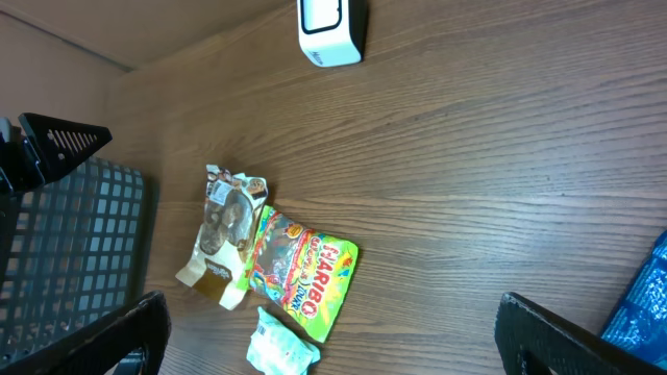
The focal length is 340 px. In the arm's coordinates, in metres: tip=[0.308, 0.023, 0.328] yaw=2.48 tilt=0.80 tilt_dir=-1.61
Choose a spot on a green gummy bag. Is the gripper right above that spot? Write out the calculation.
Green gummy bag: at (301, 273)
Spot straight below the gripper: (487, 268)
Error right in the image: about -0.245 m
Error up in the image: about -0.013 m
Image right, in the arm's axes = (cos(yaw), sin(yaw)) = (cos(2.48), sin(2.48)) = (-0.789, 0.614)
Image up, in the arm's axes = (-sin(yaw), cos(yaw)) = (-0.614, -0.789)
Move = error right * image right + error up * image up = -0.245 * (-0.789, 0.614) + (-0.013) * (-0.614, -0.789) = (0.201, -0.140) m
Target = tip + move = (0.308, 0.023) + (0.201, -0.140) = (0.509, -0.117) m
Distance to move = sqrt(0.201^2 + (-0.140)^2) = 0.245 m
Lined up (within 0.02 m)? 0.245 >= 0.02, so no
